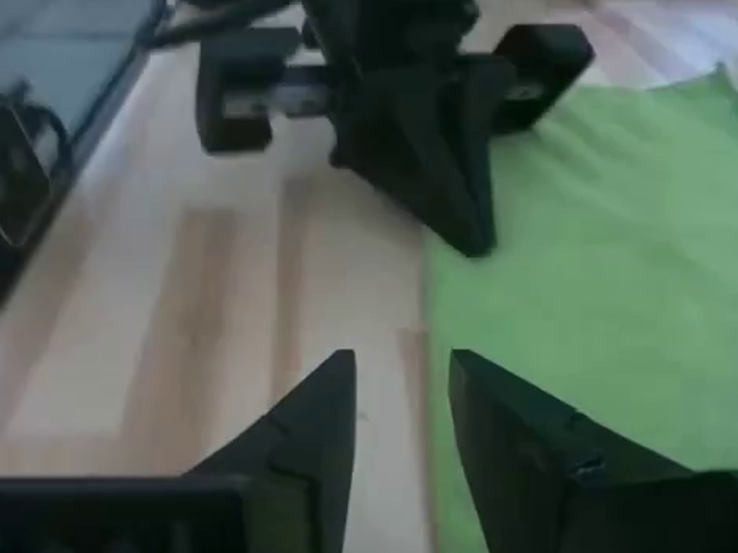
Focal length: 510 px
<question>depth of the point at (x=165, y=383)
Report lengths in inches.</question>
<answer>6.2 inches from the camera.</answer>
<question>Compute the depth of the point at (x=549, y=59) in camera coordinates. Report lengths in inches.</question>
<answer>I'd estimate 9.6 inches.</answer>
<question>Figure out whether the point at (x=577, y=383) or the point at (x=81, y=236) is nearer the camera.</question>
<answer>The point at (x=577, y=383) is nearer.</answer>
<question>How far is the point at (x=732, y=293) from me, looking through this camera? Report lengths in inches.</question>
<answer>About 7.9 inches.</answer>
<question>the depth at the point at (x=253, y=256)? Report lengths in inches.</question>
<answer>Roughly 8.0 inches from the viewpoint.</answer>
